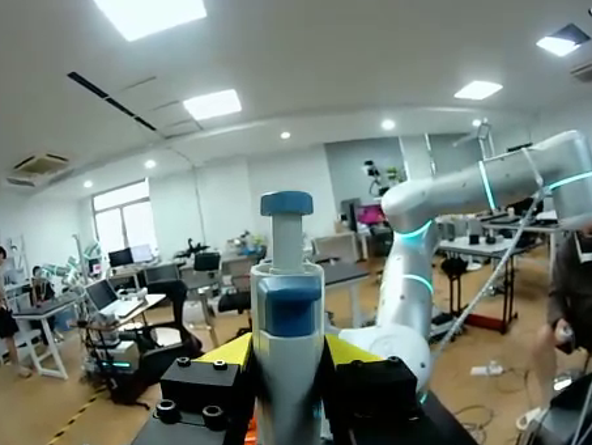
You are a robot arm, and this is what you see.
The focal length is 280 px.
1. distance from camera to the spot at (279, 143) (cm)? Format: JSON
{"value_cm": 490.3}
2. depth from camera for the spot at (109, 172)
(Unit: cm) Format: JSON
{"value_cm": 389.3}
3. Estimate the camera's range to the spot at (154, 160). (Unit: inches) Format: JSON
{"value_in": 161.9}
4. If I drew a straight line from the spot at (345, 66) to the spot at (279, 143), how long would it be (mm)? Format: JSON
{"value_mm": 2506}
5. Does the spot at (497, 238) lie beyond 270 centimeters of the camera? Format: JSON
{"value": false}
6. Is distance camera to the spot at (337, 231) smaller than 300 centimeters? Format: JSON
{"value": false}
